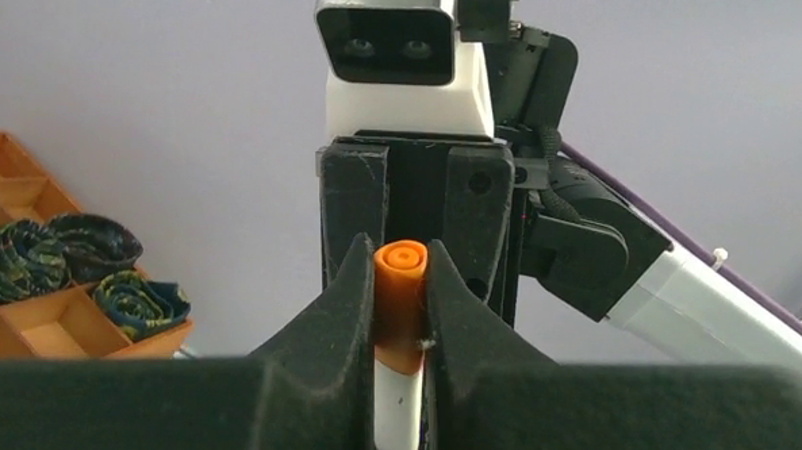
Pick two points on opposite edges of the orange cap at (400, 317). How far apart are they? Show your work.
Actual size ≈ 2.8 cm
Opposite edges: (400, 241), (400, 372)
Apparent size = 372 - 241 = 131 px
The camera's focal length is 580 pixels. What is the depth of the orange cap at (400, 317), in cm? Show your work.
Depth = focal length * actual size / apparent size = 580 * 2.8 / 131 = 12.4 cm
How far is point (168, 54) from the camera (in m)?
0.678
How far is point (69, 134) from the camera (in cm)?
70.3
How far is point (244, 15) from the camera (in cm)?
66.3
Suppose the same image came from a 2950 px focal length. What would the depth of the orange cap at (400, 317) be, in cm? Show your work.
Depth = focal length * actual size / apparent size = 2950 * 2.8 / 131 = 63.1 cm
